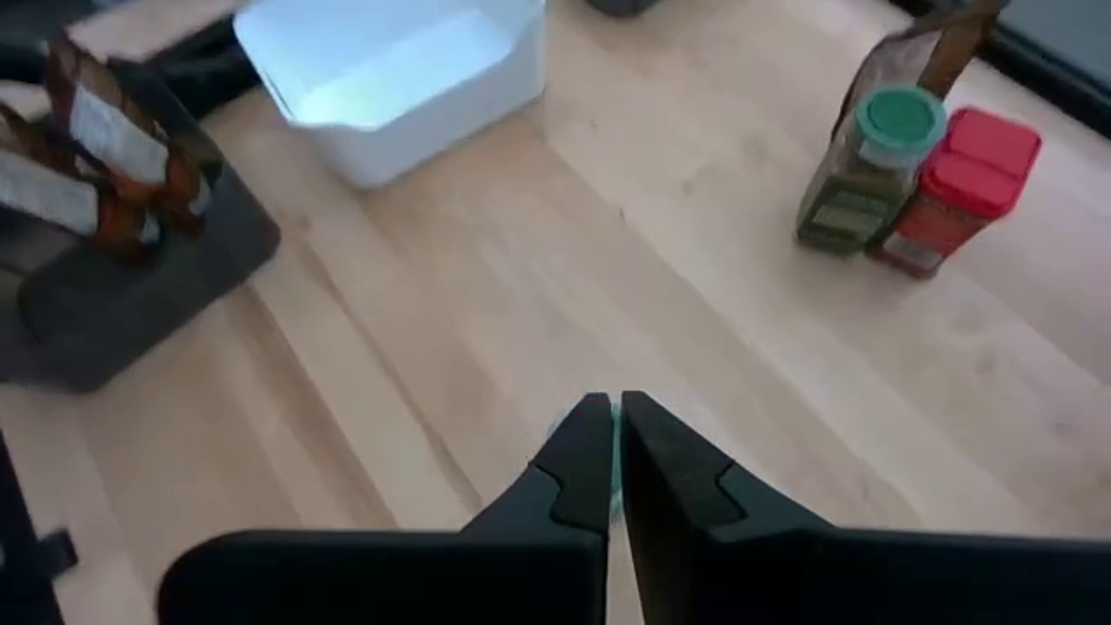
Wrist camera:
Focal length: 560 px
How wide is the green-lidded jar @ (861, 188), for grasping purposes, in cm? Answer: Approximately 4.9 cm.
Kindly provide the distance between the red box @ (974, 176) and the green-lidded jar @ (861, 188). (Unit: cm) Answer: Approximately 5.5 cm.
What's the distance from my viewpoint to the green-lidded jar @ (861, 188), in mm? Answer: Approximately 309 mm.
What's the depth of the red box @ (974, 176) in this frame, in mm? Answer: Approximately 296 mm.
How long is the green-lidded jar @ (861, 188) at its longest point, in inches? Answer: Approximately 4.2 in.
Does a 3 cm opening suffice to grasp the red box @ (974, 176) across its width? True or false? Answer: False.
